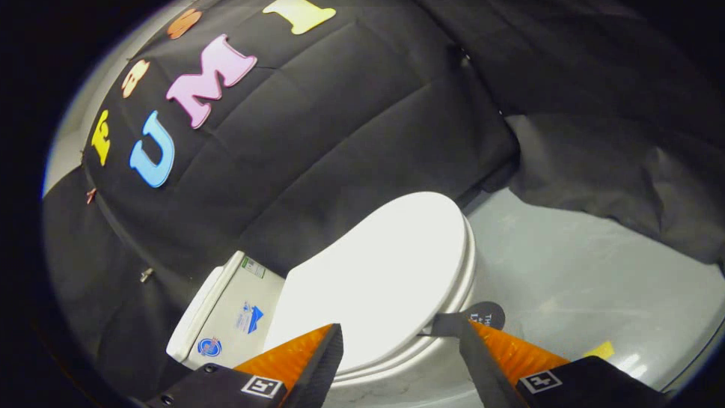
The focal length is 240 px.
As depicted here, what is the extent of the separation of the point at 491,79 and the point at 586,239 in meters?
0.775

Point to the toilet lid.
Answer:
(381, 283)

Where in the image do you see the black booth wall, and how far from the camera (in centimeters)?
[306, 133], 82.0 centimeters

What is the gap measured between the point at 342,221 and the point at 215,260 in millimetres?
717

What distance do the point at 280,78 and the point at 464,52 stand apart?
67.6 centimetres

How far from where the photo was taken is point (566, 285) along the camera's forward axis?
20.77 inches

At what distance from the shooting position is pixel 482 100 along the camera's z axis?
2.613 ft

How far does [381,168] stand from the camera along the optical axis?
2.984ft

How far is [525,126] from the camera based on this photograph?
739mm

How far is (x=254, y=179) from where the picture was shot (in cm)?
88.0

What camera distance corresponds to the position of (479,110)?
818 mm

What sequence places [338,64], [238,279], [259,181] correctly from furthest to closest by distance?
[259,181] > [338,64] > [238,279]

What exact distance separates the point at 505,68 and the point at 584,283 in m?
0.860

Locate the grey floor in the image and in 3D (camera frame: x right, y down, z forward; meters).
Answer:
(590, 277), at (0.724, 0.262, 0.472)

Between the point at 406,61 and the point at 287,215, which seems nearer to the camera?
the point at 406,61

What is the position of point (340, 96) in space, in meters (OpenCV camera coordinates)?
(-0.093, -0.429, 0.766)

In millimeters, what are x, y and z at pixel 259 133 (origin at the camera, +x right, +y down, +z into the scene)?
(-391, -299, 800)

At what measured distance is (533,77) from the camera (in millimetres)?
494

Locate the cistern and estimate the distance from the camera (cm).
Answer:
(227, 314), 44.6 cm

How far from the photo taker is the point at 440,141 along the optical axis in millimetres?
874

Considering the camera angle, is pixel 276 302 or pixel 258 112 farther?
pixel 258 112
